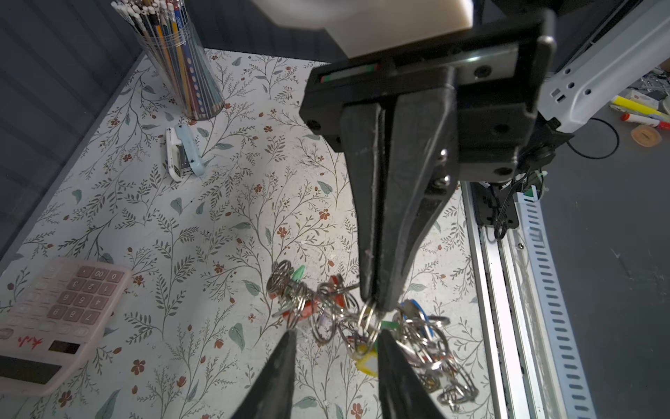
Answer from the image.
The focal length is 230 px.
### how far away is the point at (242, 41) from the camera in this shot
0.592m

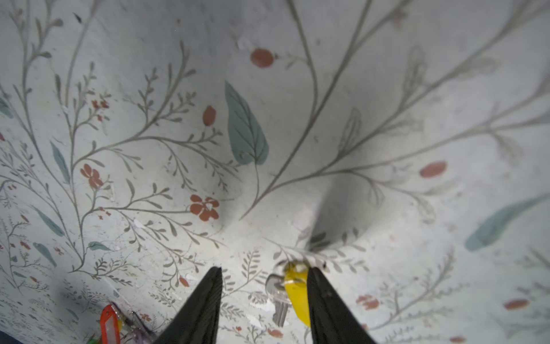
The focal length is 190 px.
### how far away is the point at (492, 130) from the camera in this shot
0.060m

